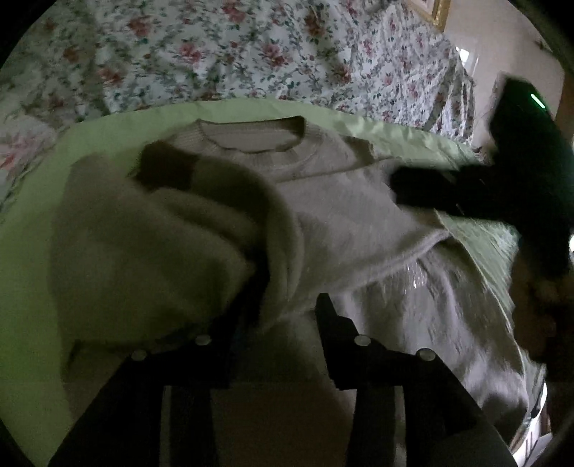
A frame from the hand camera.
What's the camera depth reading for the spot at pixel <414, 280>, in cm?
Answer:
21.4
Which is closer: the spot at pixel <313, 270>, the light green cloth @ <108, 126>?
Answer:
spot at pixel <313, 270>
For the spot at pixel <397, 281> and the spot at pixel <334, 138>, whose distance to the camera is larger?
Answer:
spot at pixel <334, 138>
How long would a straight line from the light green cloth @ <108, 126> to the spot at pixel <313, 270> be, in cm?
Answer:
36.6
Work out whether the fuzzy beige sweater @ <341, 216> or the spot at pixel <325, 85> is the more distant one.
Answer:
spot at pixel <325, 85>
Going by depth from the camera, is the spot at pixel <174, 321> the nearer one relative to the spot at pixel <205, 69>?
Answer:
yes
